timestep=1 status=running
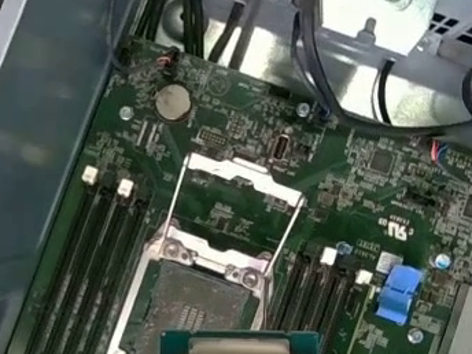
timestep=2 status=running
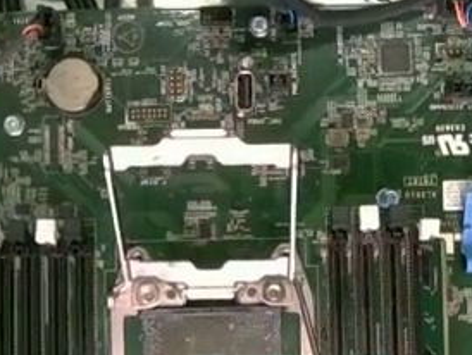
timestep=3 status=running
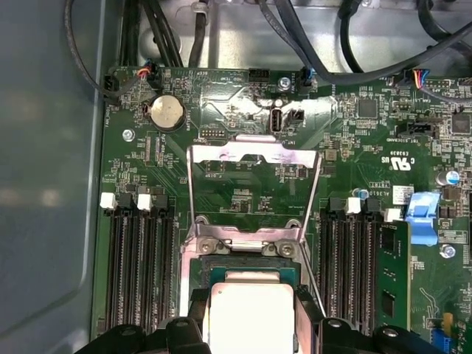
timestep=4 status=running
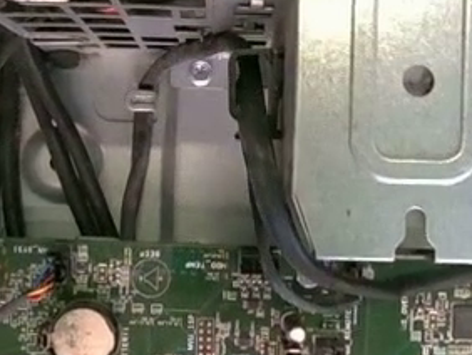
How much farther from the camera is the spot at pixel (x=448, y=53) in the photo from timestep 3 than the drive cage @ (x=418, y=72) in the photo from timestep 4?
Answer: 6.0 cm.
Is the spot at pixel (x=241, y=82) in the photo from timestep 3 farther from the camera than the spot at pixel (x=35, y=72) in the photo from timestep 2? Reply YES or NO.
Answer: NO.
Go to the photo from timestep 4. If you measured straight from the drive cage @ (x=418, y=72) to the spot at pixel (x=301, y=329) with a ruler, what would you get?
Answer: Approx. 9.9 cm.
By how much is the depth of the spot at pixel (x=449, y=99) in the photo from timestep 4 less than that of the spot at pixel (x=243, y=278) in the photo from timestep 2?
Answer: 11.8 cm.
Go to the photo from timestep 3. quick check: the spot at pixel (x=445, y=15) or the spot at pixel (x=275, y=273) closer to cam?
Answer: The spot at pixel (x=275, y=273).
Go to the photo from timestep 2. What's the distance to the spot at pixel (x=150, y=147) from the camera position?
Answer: Approx. 21.1 cm.
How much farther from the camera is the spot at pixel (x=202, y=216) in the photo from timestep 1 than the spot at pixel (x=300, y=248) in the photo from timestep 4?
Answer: 16.4 cm.
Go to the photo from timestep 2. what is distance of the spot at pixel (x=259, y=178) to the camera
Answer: Approx. 25.9 cm.
